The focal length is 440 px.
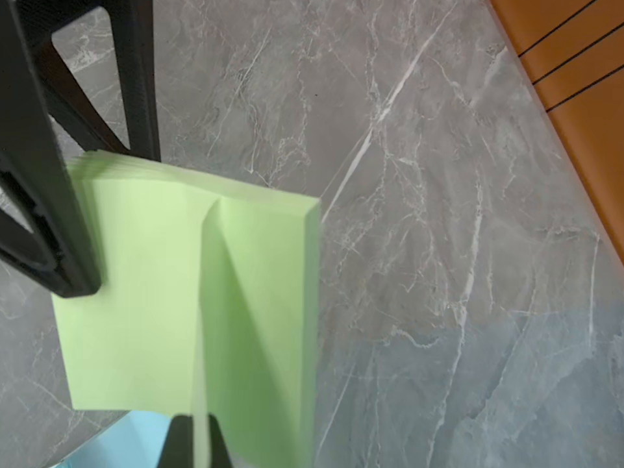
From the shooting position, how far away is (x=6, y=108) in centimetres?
7.0

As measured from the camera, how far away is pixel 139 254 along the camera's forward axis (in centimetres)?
11.2

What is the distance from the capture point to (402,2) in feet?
1.637

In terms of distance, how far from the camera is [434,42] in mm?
500

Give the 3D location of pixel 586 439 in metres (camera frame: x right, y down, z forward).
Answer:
(0.197, 0.142, 0.416)

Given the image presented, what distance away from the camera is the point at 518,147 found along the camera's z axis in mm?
504

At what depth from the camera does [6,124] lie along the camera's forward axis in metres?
0.071

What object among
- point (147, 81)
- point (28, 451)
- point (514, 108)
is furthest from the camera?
point (514, 108)

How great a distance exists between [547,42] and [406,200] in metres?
0.308

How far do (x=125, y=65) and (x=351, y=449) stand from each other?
272 millimetres

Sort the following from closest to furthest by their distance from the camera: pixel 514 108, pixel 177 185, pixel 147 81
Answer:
pixel 177 185, pixel 147 81, pixel 514 108

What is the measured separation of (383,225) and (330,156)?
68 millimetres

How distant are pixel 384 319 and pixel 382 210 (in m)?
0.083

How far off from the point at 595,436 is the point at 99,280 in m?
0.427

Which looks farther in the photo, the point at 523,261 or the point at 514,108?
the point at 514,108

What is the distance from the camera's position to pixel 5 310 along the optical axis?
0.224m

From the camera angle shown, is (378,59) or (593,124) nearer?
(378,59)

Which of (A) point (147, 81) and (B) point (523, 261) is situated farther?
(B) point (523, 261)

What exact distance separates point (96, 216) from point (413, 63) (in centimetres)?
42.7

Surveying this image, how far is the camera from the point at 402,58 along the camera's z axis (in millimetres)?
467

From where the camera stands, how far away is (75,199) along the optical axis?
0.096 meters

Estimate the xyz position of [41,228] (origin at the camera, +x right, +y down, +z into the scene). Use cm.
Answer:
(-6.3, -0.1, 9.1)

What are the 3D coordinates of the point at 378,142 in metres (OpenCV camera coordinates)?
(0.054, -0.077, 0.412)
